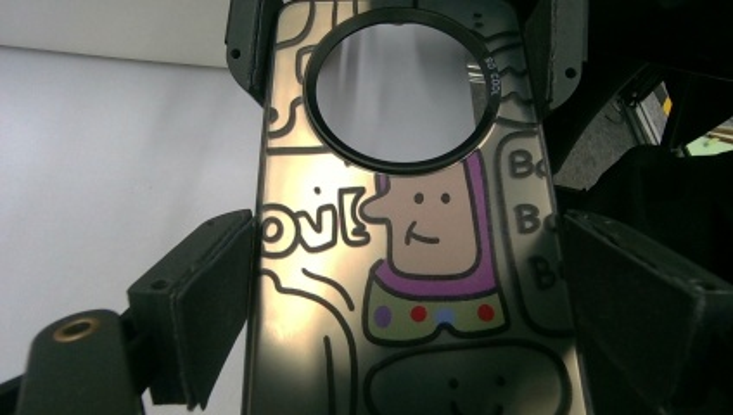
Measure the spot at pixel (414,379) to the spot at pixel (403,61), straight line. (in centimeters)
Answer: They're about 8.2 cm apart.
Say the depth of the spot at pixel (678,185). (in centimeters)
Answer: The camera is 27.5 cm from the spot at pixel (678,185).
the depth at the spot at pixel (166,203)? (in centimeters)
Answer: Estimated at 21.1 cm.
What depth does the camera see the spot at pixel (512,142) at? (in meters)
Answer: Somewhere near 0.096 m.
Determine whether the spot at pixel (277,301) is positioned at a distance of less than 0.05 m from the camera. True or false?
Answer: False.
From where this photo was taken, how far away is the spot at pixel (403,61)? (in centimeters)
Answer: 10.6 cm from the camera.
